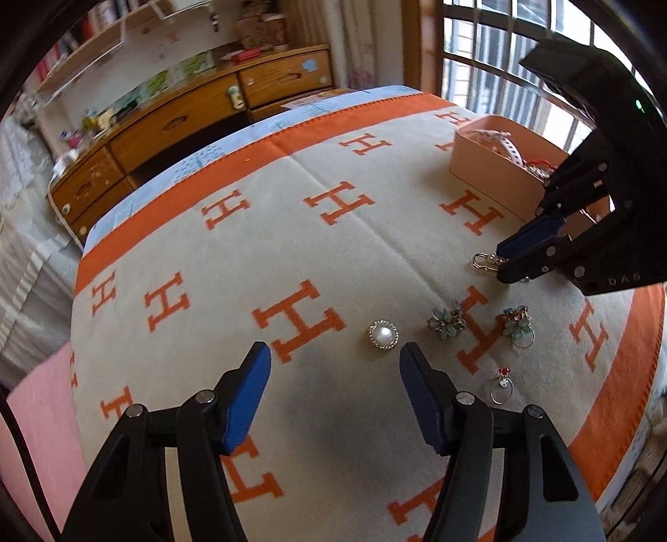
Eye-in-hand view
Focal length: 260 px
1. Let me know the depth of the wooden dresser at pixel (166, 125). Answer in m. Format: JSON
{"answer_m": 0.589}
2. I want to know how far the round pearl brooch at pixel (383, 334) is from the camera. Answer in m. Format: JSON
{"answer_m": 0.149}
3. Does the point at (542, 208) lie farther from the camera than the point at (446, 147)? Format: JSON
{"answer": false}
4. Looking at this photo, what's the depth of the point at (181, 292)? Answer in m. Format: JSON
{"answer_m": 0.185}
